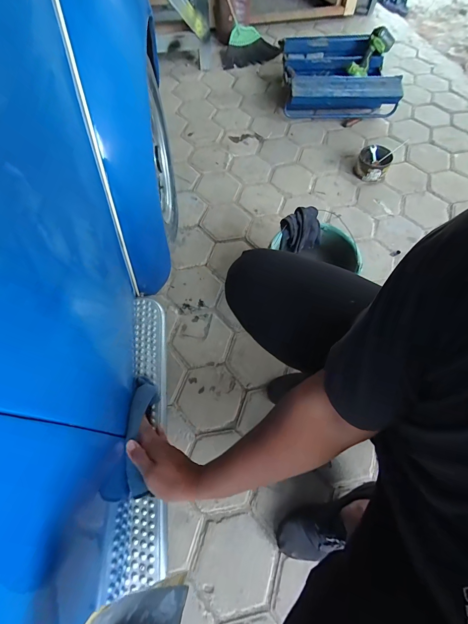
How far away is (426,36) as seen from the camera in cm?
182.1

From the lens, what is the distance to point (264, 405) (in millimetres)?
900

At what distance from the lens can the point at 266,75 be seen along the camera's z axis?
66.73 inches

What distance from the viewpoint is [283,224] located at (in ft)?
3.065

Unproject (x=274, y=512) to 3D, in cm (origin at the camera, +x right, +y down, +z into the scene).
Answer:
(10.7, 52.8, 76.5)

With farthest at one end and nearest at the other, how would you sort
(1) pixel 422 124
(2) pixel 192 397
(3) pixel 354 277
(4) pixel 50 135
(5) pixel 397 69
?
(5) pixel 397 69 → (1) pixel 422 124 → (2) pixel 192 397 → (3) pixel 354 277 → (4) pixel 50 135

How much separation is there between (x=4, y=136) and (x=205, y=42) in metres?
1.927

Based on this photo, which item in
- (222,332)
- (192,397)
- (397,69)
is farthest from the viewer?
(397,69)

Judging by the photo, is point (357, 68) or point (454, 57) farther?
point (454, 57)

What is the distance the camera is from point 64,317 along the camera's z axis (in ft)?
1.110

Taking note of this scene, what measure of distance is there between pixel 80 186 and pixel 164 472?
18.45 inches

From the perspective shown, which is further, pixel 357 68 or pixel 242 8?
pixel 242 8

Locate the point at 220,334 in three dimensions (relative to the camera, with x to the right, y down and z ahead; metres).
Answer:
(-0.046, 0.077, 1.011)

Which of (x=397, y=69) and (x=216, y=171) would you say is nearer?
(x=216, y=171)

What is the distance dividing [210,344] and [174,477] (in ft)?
1.770

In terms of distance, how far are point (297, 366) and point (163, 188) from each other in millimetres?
908

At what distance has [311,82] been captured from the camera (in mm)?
1367

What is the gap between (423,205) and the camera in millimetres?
1240

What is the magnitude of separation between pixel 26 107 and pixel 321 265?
1.560 ft

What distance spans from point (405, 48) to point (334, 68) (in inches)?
25.76

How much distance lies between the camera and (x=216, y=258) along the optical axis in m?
1.144

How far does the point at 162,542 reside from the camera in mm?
555

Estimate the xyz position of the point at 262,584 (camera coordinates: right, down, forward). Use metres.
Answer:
(0.069, 0.658, 0.700)
